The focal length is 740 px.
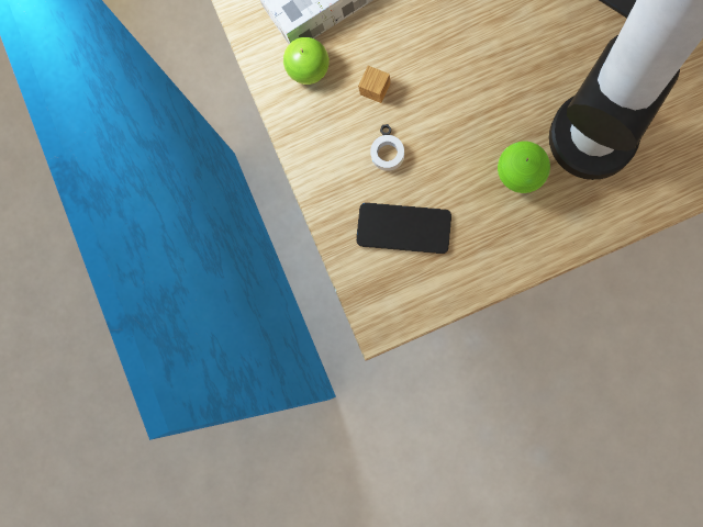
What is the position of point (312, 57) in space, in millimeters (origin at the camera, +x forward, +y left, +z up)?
(1131, 59, 312)

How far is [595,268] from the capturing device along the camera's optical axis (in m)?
1.942

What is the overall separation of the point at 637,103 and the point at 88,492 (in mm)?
1713

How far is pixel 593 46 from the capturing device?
1.153 metres

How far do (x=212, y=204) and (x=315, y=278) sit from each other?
0.629 metres

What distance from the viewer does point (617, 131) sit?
924mm

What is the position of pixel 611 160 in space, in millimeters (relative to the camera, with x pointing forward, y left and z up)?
(1088, -386, 153)

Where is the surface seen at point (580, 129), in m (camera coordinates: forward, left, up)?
(0.985, -0.307, 0.181)

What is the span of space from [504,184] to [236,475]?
47.62 inches

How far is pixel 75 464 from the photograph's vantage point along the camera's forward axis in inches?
79.00

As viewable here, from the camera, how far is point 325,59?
114.6 cm

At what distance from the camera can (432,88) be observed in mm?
1170

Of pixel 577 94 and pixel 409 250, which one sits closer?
pixel 577 94

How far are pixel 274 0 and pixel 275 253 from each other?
3.098ft

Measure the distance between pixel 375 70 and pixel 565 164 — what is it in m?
0.323

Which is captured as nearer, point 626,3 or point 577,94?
point 577,94

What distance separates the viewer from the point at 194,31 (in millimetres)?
2162

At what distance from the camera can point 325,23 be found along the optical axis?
118.1cm

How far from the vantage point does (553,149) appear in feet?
3.669

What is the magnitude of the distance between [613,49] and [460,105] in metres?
0.349
